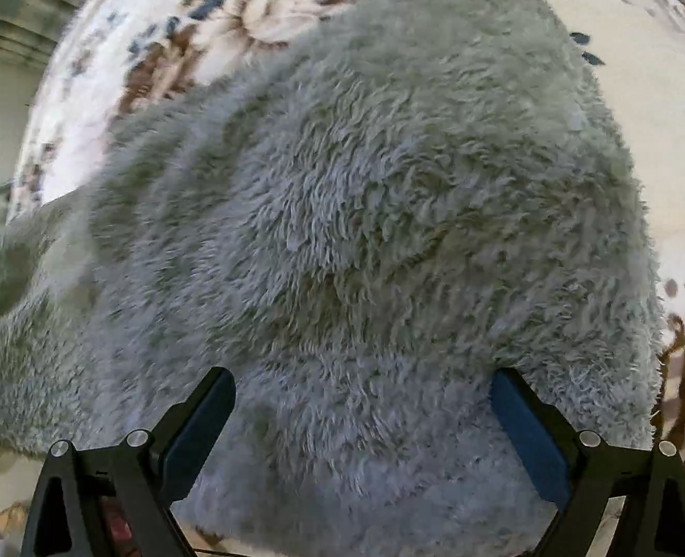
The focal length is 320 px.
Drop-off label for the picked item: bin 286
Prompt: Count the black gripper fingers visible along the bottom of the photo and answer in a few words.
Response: Two fingers

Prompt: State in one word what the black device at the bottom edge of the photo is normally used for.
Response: Gripping

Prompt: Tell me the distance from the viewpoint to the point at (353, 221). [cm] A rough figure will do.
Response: ~12cm

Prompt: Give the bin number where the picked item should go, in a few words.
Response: Bin 286

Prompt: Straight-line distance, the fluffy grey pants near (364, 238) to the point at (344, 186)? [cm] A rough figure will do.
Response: ~2cm

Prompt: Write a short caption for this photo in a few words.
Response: Fluffy grey fabric on a floral cover

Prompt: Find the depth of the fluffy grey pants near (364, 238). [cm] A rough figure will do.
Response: ~12cm

